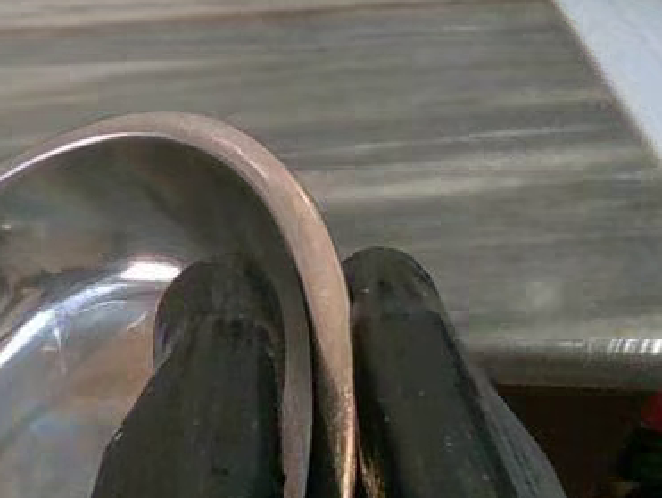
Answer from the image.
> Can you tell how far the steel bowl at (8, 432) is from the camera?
approx. 15.4 centimetres
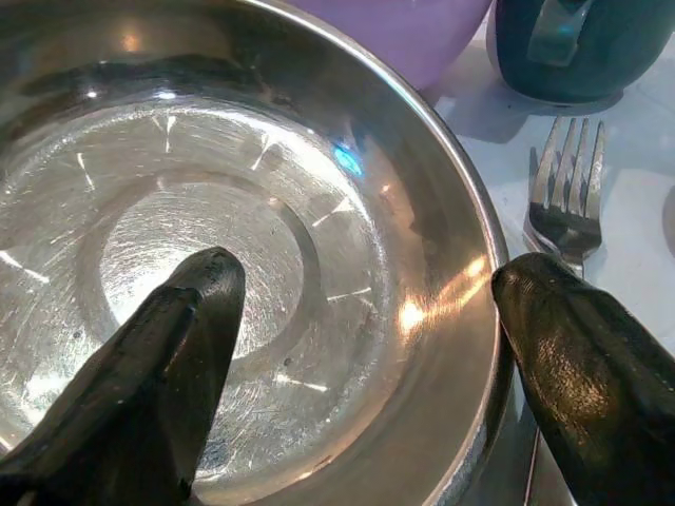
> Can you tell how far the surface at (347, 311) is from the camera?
approx. 13.1 centimetres
